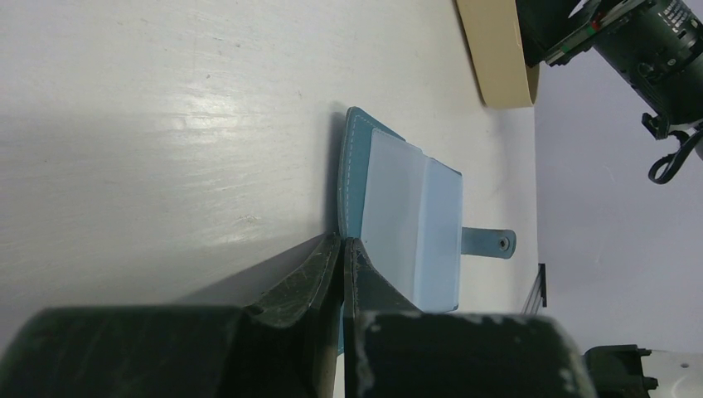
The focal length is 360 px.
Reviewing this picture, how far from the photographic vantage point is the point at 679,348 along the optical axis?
2.024ft

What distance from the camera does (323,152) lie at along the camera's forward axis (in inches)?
6.03

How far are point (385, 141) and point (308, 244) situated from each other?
0.210ft

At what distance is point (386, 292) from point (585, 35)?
0.294 meters

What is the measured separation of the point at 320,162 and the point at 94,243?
8.6cm

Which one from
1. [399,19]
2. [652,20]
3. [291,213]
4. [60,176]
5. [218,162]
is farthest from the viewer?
[652,20]

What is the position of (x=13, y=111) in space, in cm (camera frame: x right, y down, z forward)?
(-6.9, -1.8, 7.2)

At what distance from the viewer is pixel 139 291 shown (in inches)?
3.62

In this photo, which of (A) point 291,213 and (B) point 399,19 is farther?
(B) point 399,19

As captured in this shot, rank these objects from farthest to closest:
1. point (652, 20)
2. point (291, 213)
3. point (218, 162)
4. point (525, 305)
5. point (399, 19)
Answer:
point (525, 305)
point (652, 20)
point (399, 19)
point (291, 213)
point (218, 162)

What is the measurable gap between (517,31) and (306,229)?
249 mm

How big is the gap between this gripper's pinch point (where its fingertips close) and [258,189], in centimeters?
4.4

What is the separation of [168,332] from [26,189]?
0.067 meters

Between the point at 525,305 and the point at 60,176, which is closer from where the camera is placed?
the point at 60,176

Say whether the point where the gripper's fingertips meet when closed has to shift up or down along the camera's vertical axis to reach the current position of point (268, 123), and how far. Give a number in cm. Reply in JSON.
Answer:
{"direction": "up", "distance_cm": 4.5}

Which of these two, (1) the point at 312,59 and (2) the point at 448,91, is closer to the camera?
(1) the point at 312,59

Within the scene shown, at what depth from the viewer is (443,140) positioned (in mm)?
268

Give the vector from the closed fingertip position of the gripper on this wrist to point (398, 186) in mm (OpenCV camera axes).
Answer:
(26, -25, 36)

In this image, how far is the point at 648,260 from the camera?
0.615m

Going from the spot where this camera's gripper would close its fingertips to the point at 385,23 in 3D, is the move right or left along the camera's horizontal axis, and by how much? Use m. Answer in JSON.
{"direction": "right", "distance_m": 0.020}

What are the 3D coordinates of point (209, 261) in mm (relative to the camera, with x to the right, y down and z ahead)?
(-44, 18, 108)

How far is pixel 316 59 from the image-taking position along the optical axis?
148mm

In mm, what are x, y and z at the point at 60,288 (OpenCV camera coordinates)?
(-65, 19, 78)

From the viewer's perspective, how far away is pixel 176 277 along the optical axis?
10.0cm

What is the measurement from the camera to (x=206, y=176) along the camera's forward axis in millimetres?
108

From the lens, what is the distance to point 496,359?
31mm

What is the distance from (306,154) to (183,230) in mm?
58
